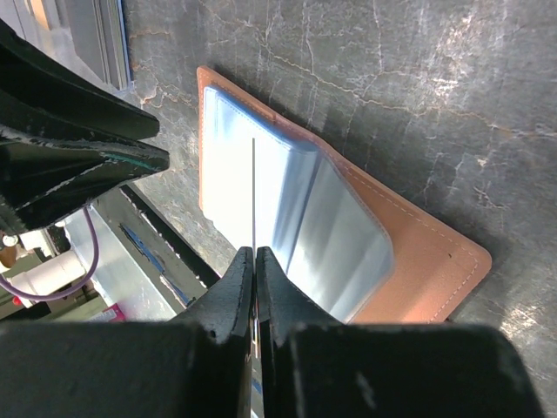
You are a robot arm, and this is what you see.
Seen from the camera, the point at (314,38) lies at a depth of 6 in.
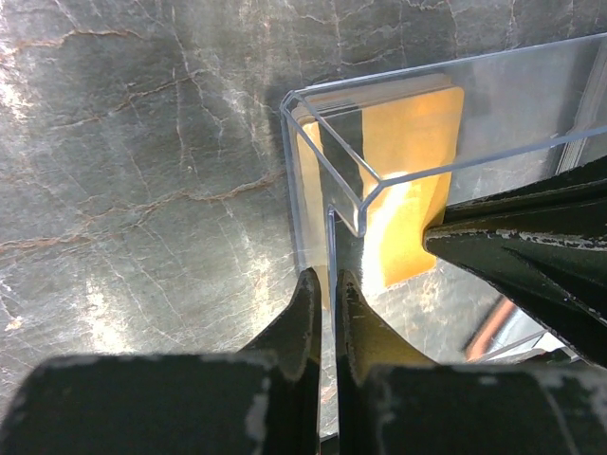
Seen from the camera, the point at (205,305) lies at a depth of 7 in.
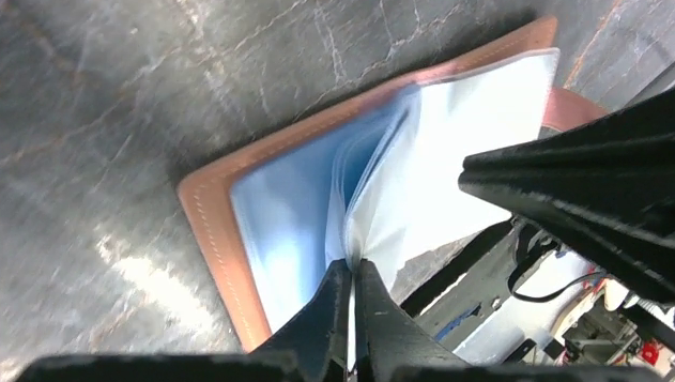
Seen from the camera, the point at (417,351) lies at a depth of 3 in.
